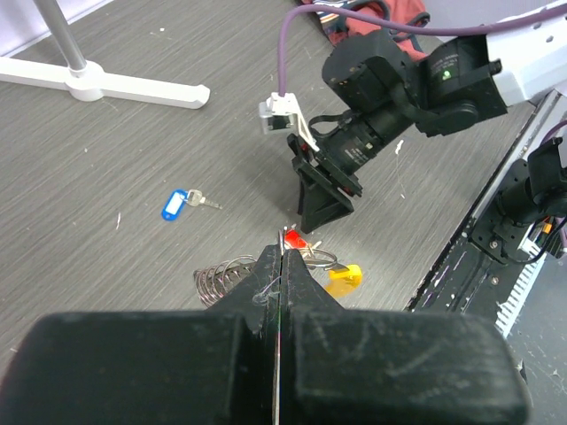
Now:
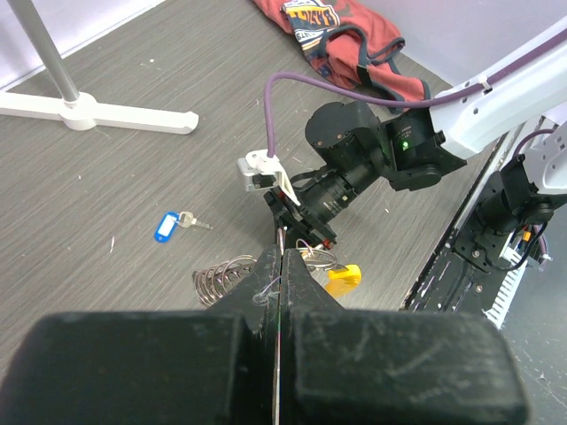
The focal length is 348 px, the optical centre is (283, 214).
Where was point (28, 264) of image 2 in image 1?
[33, 238]
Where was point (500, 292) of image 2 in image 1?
[517, 285]
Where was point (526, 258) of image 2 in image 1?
[545, 251]
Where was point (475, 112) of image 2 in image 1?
moved
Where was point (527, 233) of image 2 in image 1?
[548, 225]
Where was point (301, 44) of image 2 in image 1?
[320, 17]
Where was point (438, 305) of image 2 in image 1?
[452, 296]
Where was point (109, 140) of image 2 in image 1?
[116, 112]
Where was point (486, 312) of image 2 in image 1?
[501, 306]
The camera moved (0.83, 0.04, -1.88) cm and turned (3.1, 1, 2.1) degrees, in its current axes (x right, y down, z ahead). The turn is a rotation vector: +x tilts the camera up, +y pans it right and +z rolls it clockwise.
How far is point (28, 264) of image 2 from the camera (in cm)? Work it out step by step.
In image 1: (33, 238)
Lens distortion: small
Without the rotation = (33, 238) rotated by (-3.1, -1, -2.1) degrees = (24, 267)
Parallax in x = 24 - 28 = -4 px, too small to triangulate
Depth by eye ≈ 45.4 cm
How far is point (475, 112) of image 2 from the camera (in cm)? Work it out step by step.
In image 1: it moved, so can't triangulate
Depth by eye ≈ 33.3 cm
